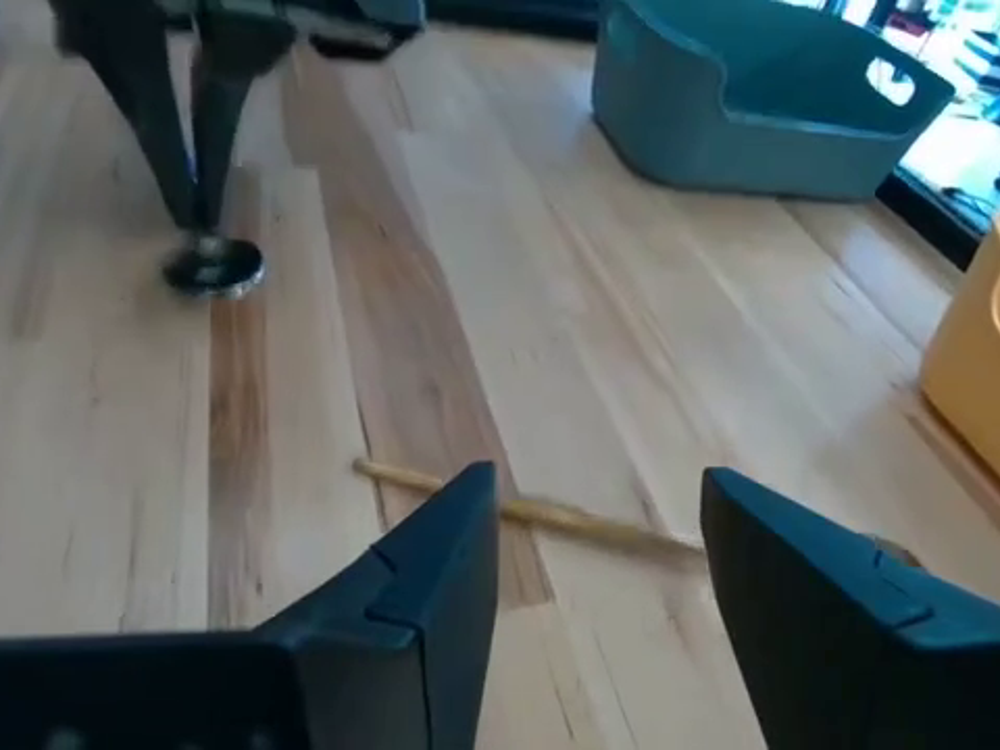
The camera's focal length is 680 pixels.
**What's the planar correction from the current tool axis to the gold spoon located at (540, 511) in centimeters?**
left 1.5 cm; down 5.7 cm

**Tool tip moves 10 cm along its heading. Still short of the gold spoon located at (540, 511) afterwards? Yes or no?**
no

